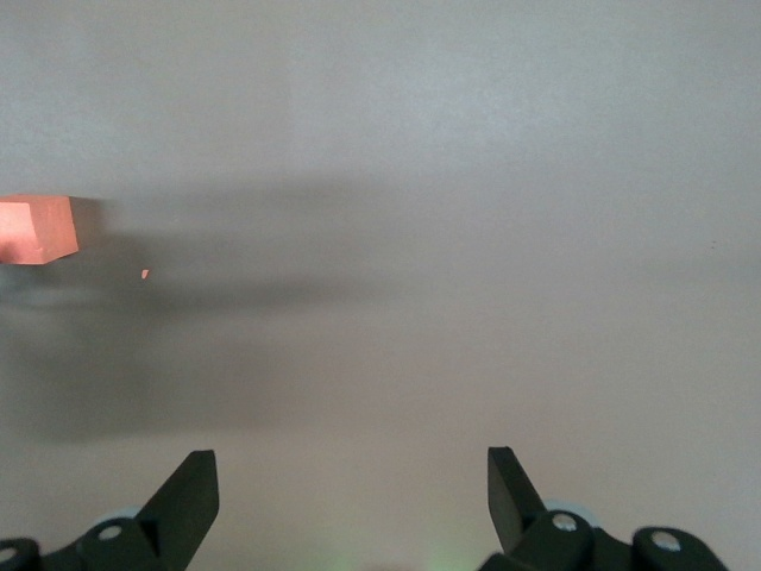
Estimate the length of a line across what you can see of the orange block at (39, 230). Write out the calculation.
Real size ≈ 7.0 cm
Edges: (39, 195), (39, 263)
Apparent size = 263 − 195 = 68 px
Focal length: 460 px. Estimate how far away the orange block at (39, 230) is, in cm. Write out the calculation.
Distance from the camera = focal length × real size / apparent size = 460 × 7.0 / 68 = 47.4 cm
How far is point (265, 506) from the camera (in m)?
0.634
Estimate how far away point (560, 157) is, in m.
0.492
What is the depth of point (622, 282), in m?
0.535
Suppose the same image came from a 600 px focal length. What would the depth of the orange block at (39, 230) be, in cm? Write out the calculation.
Distance from the camera = focal length × real size / apparent size = 600 × 7.0 / 68 = 61.8 cm
